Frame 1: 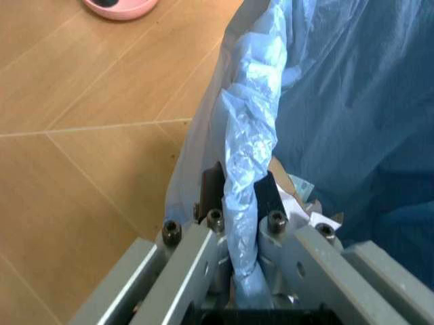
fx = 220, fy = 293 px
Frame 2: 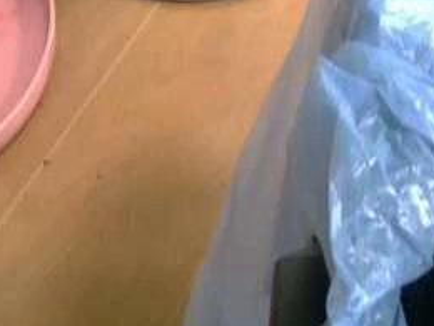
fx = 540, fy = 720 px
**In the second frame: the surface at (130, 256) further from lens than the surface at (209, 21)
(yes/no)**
no

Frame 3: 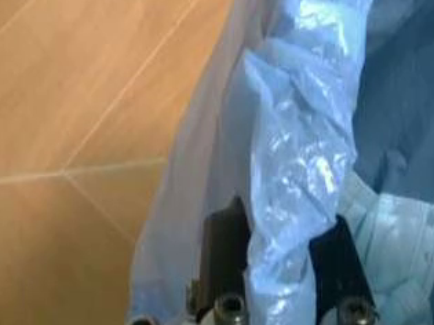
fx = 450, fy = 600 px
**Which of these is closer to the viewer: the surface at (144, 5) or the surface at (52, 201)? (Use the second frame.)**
surface at (52, 201)

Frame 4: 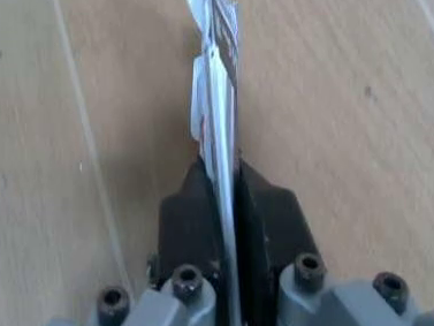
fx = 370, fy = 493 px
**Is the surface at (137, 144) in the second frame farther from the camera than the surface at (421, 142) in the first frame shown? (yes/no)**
yes

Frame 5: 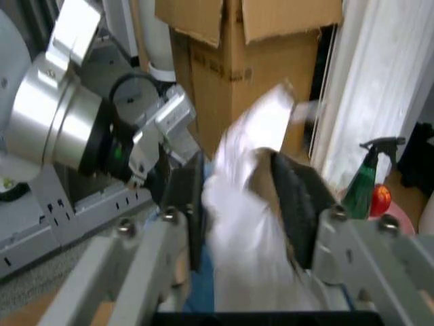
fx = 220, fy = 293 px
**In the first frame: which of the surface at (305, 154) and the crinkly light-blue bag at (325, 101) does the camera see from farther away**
surface at (305, 154)

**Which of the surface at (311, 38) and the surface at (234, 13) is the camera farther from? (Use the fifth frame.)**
surface at (311, 38)

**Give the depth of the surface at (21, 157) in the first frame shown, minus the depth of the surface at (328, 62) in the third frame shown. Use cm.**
26.9

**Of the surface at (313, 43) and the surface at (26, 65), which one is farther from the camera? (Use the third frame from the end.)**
surface at (26, 65)

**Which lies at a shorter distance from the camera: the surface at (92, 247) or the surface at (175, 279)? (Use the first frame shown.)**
surface at (175, 279)

